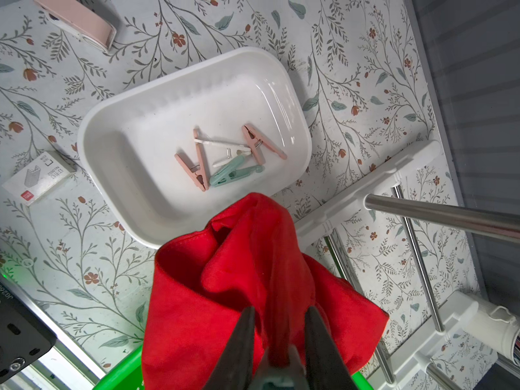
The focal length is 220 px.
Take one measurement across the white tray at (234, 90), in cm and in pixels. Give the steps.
Physical span: about 24.1 cm
Edges: (97, 188), (298, 102)
Apparent span = sqrt((298 - 97)^2 + (188 - 102)^2) = 219 px
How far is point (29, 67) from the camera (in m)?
0.239
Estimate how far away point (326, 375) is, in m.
0.061
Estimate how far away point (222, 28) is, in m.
0.300
